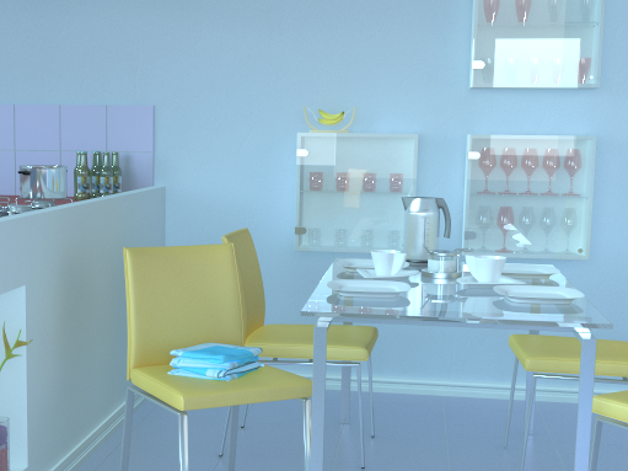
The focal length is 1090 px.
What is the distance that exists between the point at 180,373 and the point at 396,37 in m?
1.89

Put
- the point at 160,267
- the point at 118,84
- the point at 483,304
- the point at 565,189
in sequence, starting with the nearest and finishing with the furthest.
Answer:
the point at 483,304 → the point at 160,267 → the point at 565,189 → the point at 118,84

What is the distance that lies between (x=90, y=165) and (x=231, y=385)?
188cm

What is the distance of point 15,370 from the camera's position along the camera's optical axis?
2.81 meters

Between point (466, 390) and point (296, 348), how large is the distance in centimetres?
121

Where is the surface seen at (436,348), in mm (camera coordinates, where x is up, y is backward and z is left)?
(-447, -4346, -481)

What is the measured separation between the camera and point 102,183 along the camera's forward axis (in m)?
4.14

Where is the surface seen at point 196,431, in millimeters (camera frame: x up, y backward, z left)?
(-673, -3709, 405)

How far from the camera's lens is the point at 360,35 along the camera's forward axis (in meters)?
4.26

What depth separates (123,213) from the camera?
3746mm

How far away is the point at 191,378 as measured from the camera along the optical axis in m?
2.85

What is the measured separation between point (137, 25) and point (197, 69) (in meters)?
0.30

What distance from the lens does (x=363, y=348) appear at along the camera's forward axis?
3321 mm

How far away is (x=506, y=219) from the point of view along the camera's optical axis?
4116 mm

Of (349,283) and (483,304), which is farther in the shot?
(349,283)

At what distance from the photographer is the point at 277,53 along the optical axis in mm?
4295

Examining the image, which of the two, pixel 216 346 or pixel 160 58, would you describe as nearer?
pixel 216 346

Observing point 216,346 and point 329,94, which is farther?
point 329,94

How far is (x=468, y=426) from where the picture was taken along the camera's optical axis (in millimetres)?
3904

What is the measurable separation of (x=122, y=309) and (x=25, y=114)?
111cm

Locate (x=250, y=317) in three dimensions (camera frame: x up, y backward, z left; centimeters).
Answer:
(-27, -351, 21)

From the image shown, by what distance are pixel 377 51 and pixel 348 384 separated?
1.30m

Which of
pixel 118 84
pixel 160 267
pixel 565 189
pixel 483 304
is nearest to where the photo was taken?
pixel 483 304
